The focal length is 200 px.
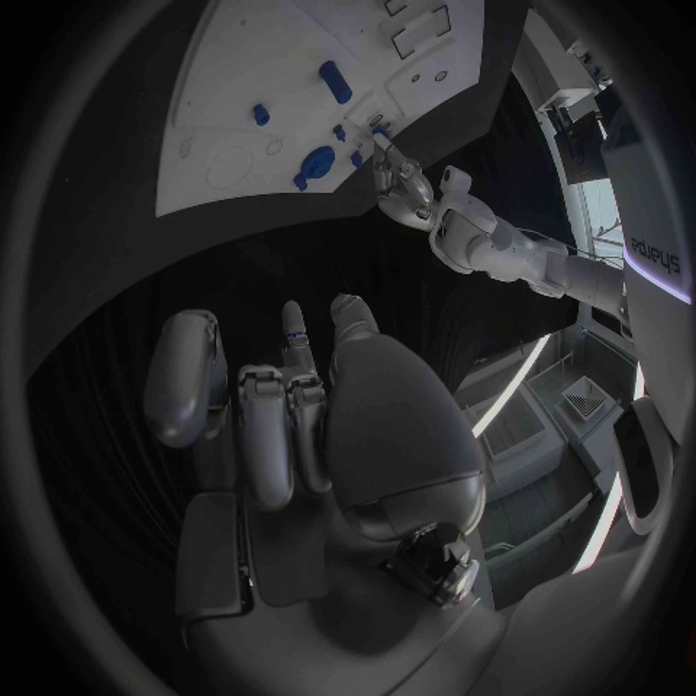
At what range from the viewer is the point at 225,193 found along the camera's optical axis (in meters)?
0.21

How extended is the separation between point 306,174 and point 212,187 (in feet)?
0.51

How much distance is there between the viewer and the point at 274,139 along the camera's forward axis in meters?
0.18

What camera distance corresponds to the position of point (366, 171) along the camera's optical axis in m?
0.41

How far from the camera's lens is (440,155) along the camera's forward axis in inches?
19.66

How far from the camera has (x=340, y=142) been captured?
254 mm

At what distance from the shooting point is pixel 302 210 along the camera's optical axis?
431mm

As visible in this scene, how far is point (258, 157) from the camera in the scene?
19.1 cm

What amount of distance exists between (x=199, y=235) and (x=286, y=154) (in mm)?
176

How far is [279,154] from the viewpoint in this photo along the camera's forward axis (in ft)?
0.68

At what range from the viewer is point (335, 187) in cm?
40.2

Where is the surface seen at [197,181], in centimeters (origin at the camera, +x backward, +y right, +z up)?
(-15.8, -16.9, 15.5)

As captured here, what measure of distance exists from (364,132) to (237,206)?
0.770 ft

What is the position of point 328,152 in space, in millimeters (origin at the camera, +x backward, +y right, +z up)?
(-253, -24, 249)

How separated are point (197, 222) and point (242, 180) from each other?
0.09m

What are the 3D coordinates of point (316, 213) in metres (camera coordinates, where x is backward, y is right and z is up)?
(-0.500, -0.074, 0.302)
